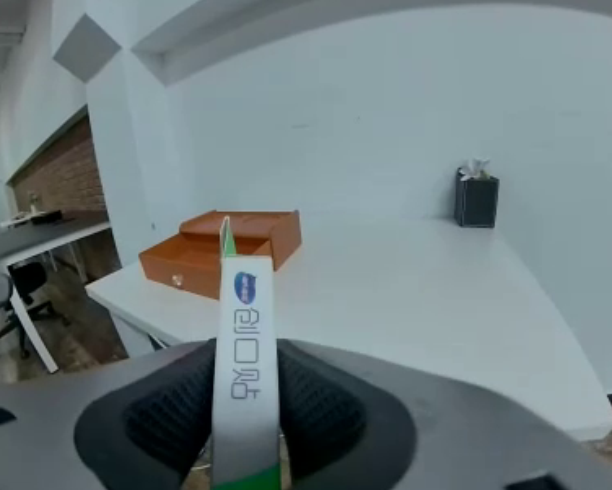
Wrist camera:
[request] distance from camera to the point at 420,355?
[reply] About 299mm.
[request] At which pixel can you see a bandage box, and how far away, in millimetres?
[reply] 244,402, 91mm
[request] The point at 266,170 and the point at 354,318: distance?
[reply] About 702mm.
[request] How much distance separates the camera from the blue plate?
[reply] I can't answer that: there isn't a blue plate in the photo.
